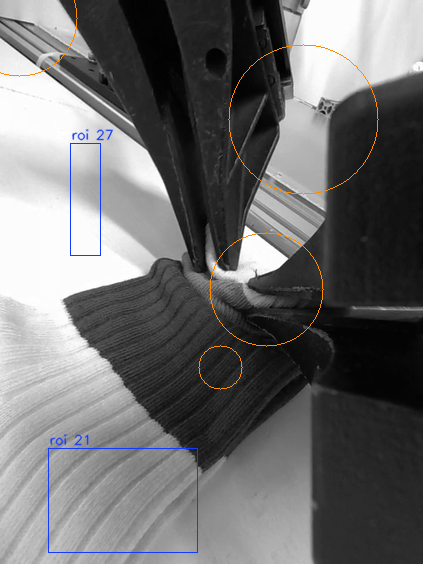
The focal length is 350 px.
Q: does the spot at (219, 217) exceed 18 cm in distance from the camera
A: No.
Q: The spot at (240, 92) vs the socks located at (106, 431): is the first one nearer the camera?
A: No.
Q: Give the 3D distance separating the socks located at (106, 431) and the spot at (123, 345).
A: 3.3 cm.
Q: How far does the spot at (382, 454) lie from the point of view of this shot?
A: 3.0 cm.
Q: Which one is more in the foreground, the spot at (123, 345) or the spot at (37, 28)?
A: The spot at (123, 345).
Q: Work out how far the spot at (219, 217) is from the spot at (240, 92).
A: 5.5 cm.
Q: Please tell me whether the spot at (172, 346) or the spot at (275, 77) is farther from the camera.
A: The spot at (275, 77).
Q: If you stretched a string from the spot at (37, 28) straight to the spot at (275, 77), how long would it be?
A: 52.7 cm.
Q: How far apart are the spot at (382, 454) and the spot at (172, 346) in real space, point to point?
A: 10.1 cm.
